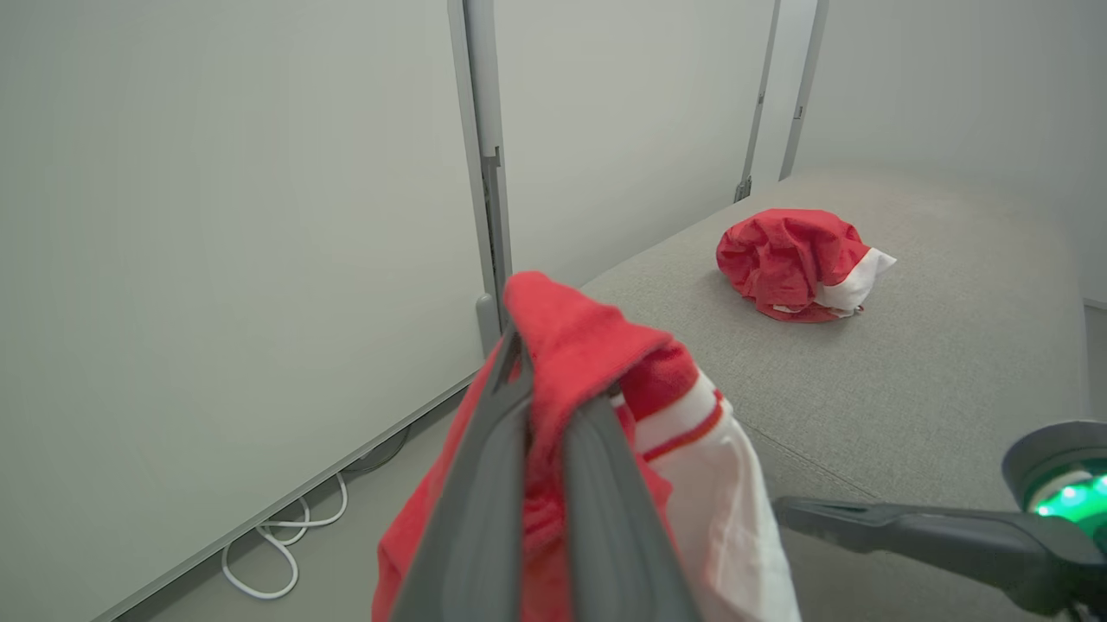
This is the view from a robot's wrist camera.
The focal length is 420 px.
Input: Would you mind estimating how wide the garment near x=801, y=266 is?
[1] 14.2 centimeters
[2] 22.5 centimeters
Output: [1]
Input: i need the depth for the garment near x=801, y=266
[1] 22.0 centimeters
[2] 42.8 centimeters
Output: [2]
